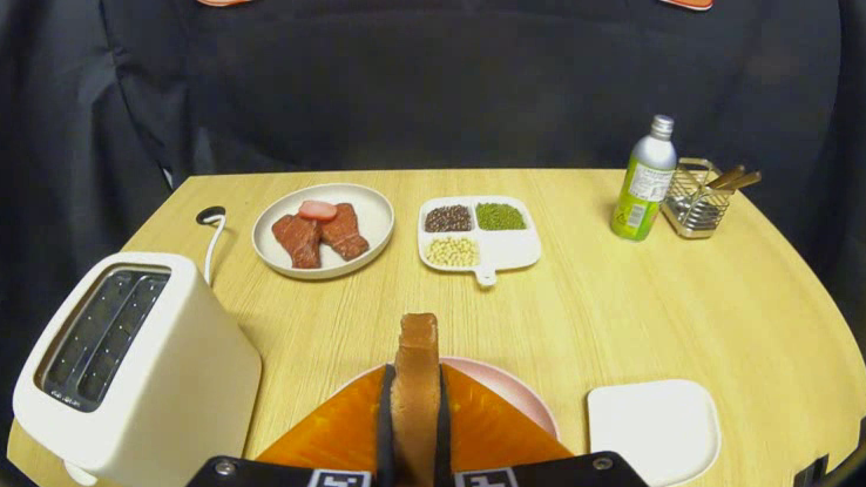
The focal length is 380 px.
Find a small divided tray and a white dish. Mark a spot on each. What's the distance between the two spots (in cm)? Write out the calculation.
Small divided tray: at (506, 245), depth ≈ 48.2 cm
White dish: at (653, 418), depth ≈ 24.9 cm
Difference across the image ≈ 19.1 cm
Depth difference = 48.2 − 24.9 = 23.3 cm
Distance = √(difference across the image² + depth difference²) = √(19.1² + 23.3²) = 30.1 cm
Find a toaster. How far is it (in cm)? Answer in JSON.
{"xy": [136, 389], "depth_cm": 14.8}
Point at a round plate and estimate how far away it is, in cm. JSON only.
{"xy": [339, 193], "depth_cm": 59.4}
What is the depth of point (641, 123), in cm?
66.1
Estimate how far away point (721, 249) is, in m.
0.448
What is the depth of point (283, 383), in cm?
32.5
